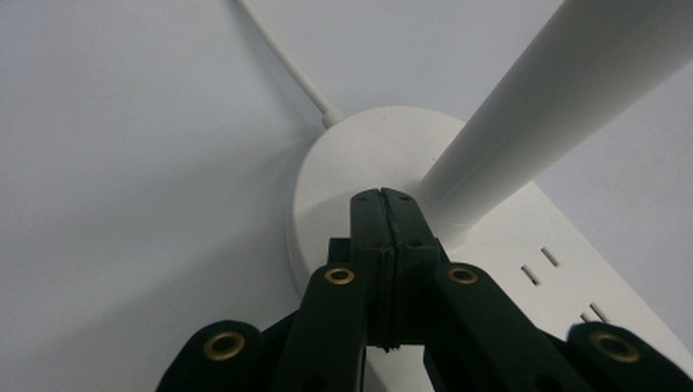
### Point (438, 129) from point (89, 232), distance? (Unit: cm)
14.0

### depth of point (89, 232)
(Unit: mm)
129

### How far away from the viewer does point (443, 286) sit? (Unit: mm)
67

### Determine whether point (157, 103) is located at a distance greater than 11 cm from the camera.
Yes.

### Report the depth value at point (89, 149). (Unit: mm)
143

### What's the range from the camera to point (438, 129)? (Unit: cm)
14.7

